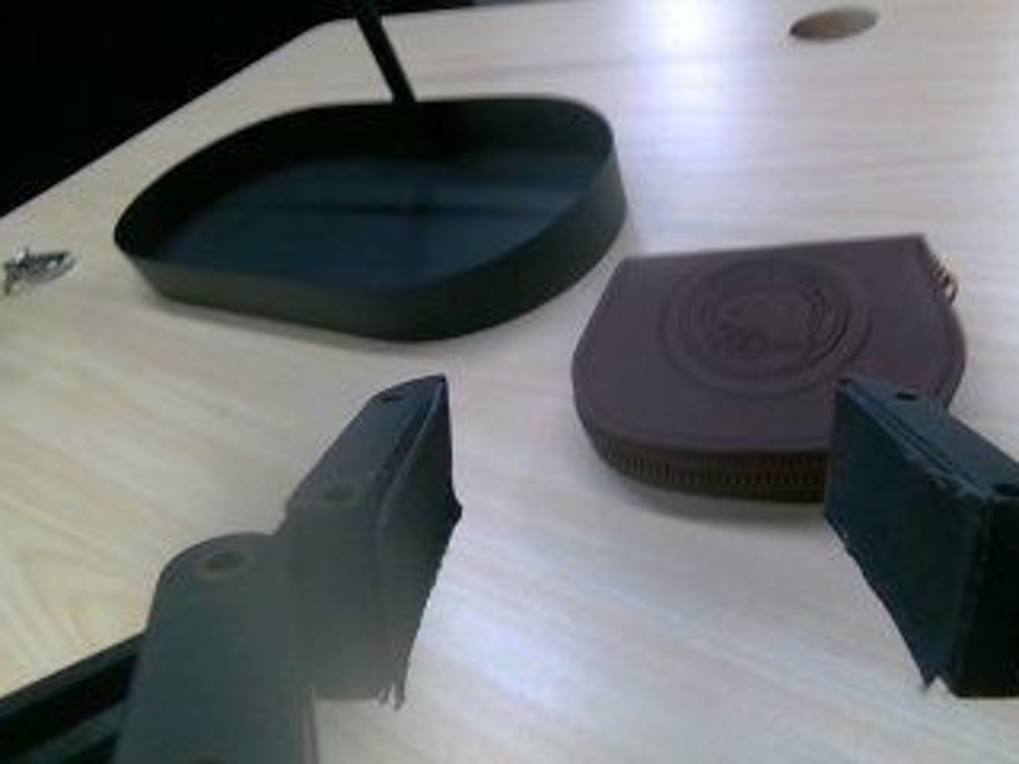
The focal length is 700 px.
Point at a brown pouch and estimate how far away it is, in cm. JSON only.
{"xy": [724, 335], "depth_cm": 20.4}
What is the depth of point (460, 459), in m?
0.231
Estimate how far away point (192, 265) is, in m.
0.319
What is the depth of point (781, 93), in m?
0.356
